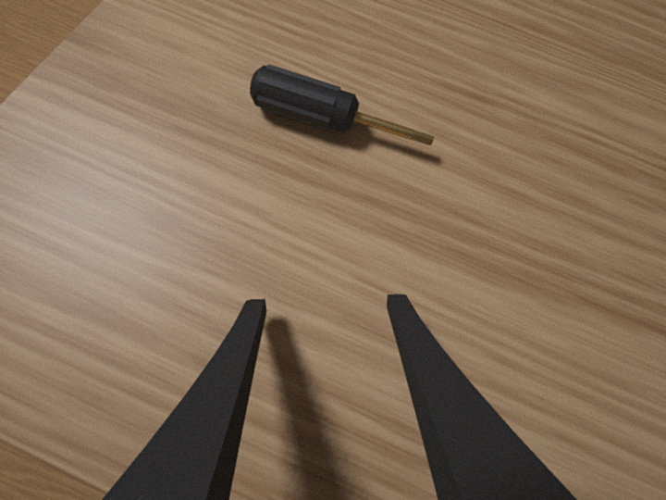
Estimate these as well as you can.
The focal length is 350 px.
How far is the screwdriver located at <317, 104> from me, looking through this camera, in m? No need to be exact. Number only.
0.16
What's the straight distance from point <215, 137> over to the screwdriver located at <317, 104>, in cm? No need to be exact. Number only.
5
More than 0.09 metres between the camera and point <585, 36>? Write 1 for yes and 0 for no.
1
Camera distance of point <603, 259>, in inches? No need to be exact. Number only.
6
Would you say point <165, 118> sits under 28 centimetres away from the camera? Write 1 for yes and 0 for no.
1
